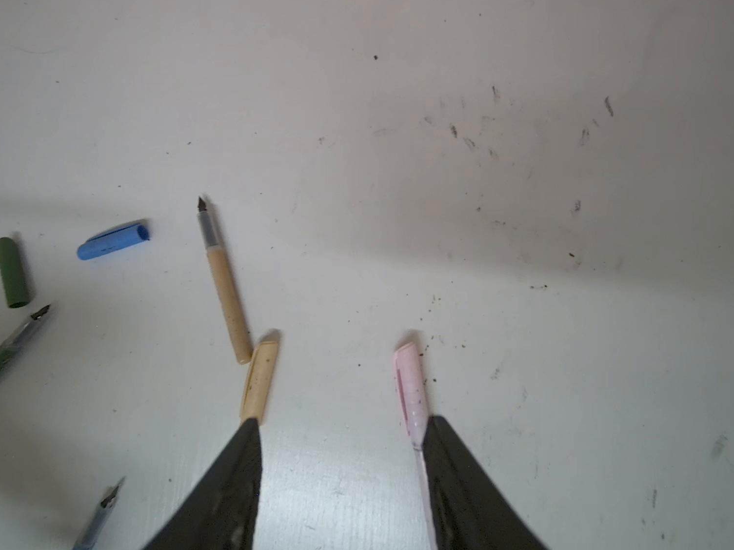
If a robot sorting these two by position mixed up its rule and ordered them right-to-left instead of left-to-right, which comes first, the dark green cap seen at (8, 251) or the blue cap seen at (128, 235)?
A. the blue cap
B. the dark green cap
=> A. the blue cap
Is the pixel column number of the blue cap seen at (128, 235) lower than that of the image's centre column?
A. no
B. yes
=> B. yes
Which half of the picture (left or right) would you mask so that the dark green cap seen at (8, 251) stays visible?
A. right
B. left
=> A. right
